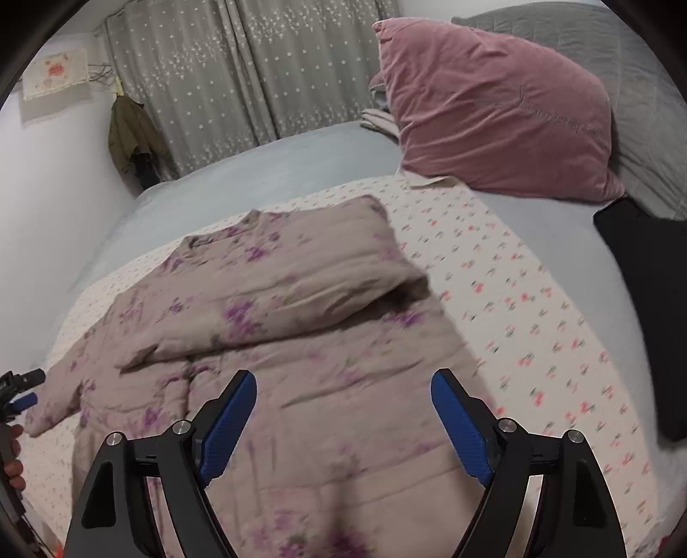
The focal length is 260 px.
**Please report the distance between the lens and the surface at column 276, row 142. Report lengths in centimeters. Number only.**
114.5

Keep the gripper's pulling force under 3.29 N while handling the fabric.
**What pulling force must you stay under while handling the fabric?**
3.29 N

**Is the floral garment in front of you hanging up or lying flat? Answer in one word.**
Lying

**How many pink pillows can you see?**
There is one pink pillow.

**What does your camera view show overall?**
A long-sleeved garment with purple flowers is spread out on a bed, with pillows and a patterned curtain behind it and gripper fingers in the foreground.

**Tell me the distance between the camera and the surface at column 193, row 494. Report lengths in centimeters. Number only.**
4.4

**Depth estimate for the pink velvet pillow at pixel column 493, row 112, please. Report lengths in centimeters. Number only.**
32.2

